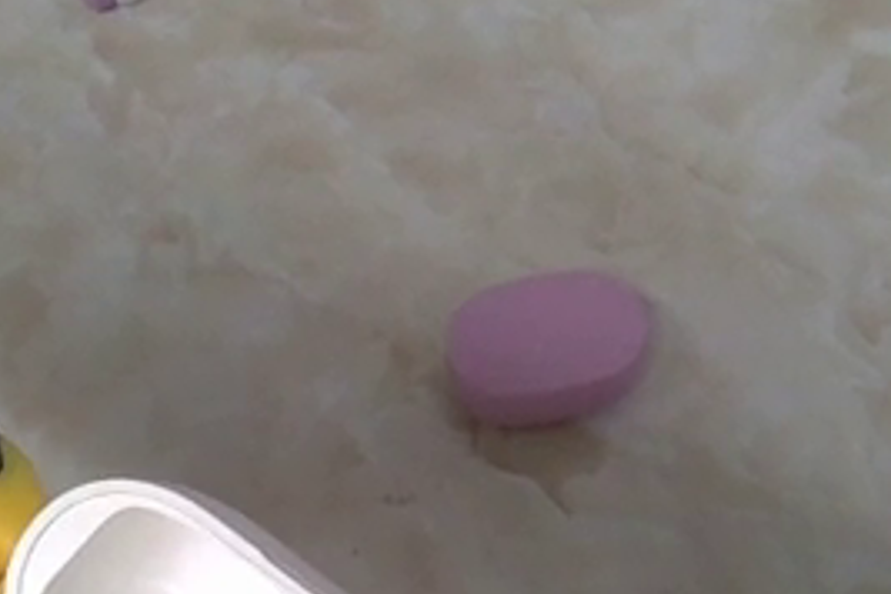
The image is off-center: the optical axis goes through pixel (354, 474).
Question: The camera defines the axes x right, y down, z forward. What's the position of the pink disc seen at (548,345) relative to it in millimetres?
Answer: (57, -38, 383)

